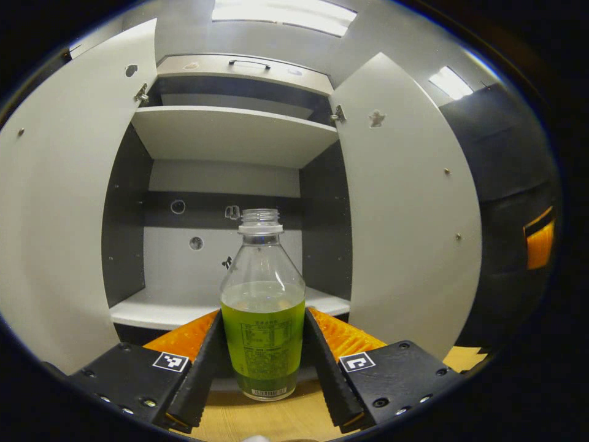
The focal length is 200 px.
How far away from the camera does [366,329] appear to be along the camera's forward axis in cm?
30.0

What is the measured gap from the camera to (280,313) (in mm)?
103

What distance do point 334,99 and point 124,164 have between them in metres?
0.521

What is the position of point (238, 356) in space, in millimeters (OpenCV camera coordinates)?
(-35, 108, 104)

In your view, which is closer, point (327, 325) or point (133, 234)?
point (327, 325)

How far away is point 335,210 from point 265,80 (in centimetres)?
40.3

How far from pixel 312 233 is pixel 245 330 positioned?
17.96 inches

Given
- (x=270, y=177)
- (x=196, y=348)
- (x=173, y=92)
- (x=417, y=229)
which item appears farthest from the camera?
(x=270, y=177)

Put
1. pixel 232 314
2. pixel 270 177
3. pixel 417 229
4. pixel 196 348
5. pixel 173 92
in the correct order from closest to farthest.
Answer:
pixel 196 348, pixel 232 314, pixel 417 229, pixel 173 92, pixel 270 177

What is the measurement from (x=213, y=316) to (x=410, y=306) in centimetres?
26.9

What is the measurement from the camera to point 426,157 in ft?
0.746

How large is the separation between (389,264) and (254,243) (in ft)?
0.844

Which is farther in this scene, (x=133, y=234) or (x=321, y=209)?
(x=321, y=209)

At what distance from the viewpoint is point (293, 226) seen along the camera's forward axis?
59.2 centimetres

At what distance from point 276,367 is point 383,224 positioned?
285 millimetres

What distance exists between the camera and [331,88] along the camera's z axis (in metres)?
0.434

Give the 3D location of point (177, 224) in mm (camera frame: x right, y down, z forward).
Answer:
(-306, 11, 454)

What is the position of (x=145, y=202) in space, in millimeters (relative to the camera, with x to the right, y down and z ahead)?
(-394, -58, 420)

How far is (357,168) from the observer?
14.76 inches

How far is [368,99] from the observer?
0.315 metres

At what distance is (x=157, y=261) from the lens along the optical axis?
1.380 ft

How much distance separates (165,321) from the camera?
0.761ft

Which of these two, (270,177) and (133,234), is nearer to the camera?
(133,234)
